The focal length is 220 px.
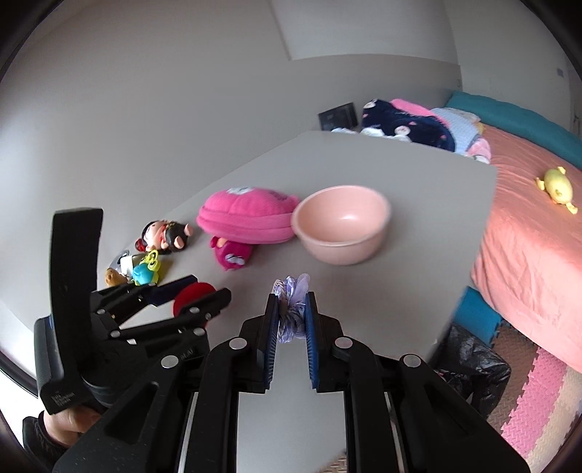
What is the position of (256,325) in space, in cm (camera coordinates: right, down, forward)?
(-1.5, 3.5, 9.2)

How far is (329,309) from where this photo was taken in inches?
7.13

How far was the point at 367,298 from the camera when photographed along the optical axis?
178mm

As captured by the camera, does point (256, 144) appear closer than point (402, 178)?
No

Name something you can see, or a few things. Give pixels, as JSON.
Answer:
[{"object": "purple frilly hair tie", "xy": [291, 309]}, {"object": "bed", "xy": [527, 226]}, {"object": "black bag", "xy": [473, 360]}]

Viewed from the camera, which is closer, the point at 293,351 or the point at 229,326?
the point at 293,351

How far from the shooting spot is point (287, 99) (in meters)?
0.485

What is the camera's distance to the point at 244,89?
41.2 cm

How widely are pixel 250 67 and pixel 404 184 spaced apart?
0.428 m

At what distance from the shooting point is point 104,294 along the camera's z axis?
5.73 inches

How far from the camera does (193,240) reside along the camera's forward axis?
0.320m

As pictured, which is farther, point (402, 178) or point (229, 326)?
point (402, 178)

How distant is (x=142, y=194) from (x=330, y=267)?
0.401 metres

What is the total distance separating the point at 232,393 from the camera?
53 millimetres

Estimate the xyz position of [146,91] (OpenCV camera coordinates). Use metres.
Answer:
(-0.282, -0.299, 0.284)

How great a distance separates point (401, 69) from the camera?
0.699 metres

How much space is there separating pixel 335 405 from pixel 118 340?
5.84 inches

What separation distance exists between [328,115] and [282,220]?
20.87 inches
